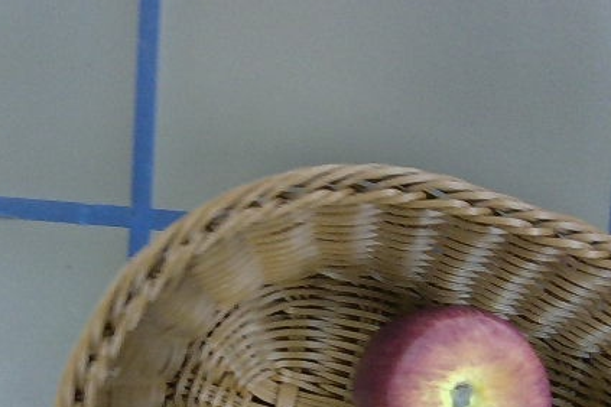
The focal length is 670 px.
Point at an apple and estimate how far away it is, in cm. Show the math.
Pixel: (452, 383)
Edge pixels: (353, 397), (551, 397)
Size in pixels = 551 − 353 = 198 px
Physical size ≈ 7.6 cm
Distance = focal length × physical size ÷ size in pixels = 670 × 7.6 ÷ 198 = 25.7 cm
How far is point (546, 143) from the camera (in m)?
0.327
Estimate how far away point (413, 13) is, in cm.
32.0
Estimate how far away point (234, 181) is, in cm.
31.7
